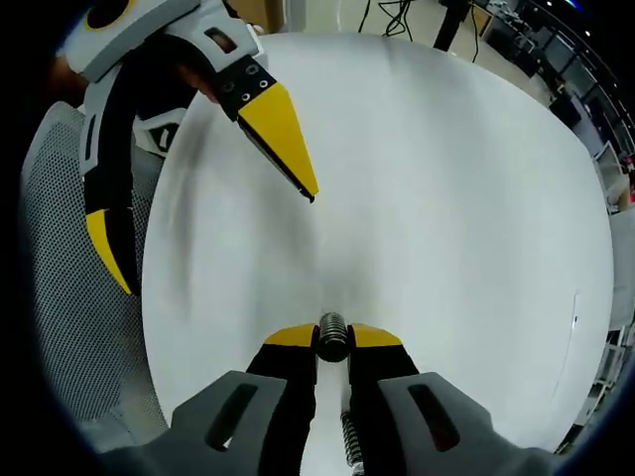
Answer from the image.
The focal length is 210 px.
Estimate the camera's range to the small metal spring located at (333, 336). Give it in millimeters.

Roughly 93 mm.

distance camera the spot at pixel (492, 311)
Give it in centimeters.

It's about 13 cm away.

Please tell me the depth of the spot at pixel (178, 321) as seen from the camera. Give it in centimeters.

Maybe 13 cm.

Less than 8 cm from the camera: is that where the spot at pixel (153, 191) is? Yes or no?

No

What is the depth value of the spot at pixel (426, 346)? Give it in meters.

That's 0.13 m.

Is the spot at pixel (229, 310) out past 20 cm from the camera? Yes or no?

No

